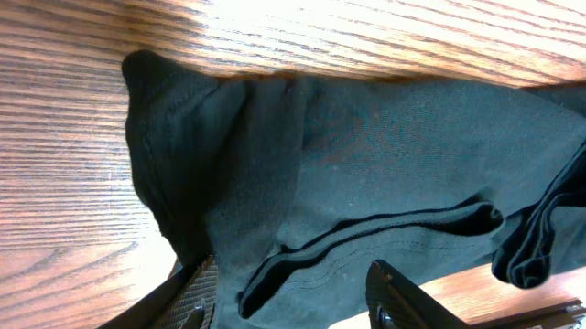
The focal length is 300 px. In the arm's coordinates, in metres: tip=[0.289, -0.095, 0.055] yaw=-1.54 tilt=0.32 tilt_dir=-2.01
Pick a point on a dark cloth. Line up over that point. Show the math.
Dark cloth: at (316, 175)
Going straight down, the gripper lands at: (268, 200)
Error right in the image ≈ 0.025 m
Error up in the image ≈ 0.001 m
Image right, in the arm's axes = (cos(yaw), sin(yaw)) = (cos(-1.54), sin(-1.54)) = (0.031, -1.000)
Image up, in the arm's axes = (-sin(yaw), cos(yaw)) = (1.000, 0.031)
Move = error right × image right + error up × image up = 0.025 × (0.031, -1.000) + 0.001 × (1.000, 0.031) = (0.002, -0.025) m
New position = tip + move = (0.289, -0.095) + (0.002, -0.025) = (0.291, -0.120) m
Distance to move = √(0.002² + (-0.025)²) = 0.025 m
Lined up before moving (within 0.02 m)? 0.025 ≥ 0.02, so no
